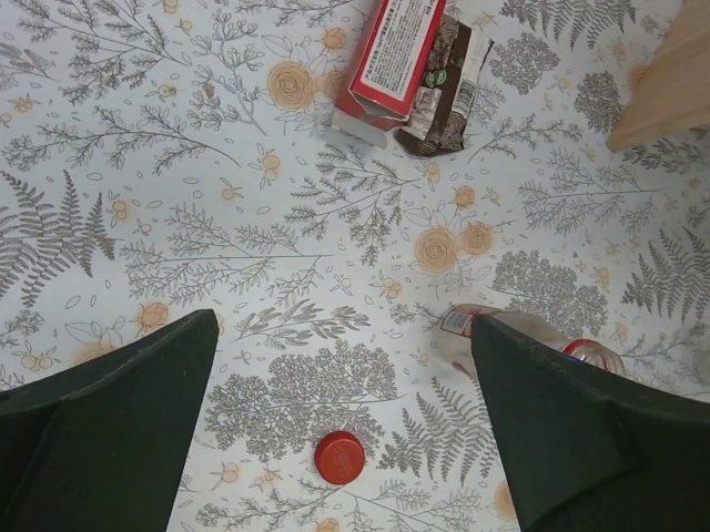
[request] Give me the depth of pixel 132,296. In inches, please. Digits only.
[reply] 12.6
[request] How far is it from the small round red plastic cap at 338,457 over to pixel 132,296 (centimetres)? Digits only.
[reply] 20.1
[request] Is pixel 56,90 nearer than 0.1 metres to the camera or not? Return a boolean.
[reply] False
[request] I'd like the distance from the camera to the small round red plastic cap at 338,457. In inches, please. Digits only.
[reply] 13.5
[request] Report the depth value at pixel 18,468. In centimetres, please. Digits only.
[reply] 6.7
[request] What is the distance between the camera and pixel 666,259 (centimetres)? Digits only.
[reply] 44.0
